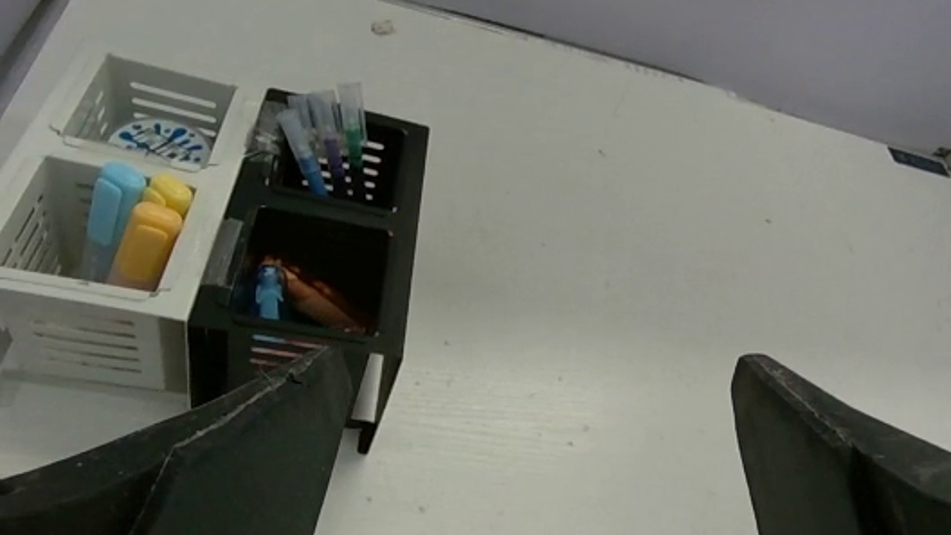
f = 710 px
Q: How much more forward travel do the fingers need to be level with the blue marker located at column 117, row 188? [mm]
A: 189
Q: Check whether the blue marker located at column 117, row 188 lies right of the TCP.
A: no
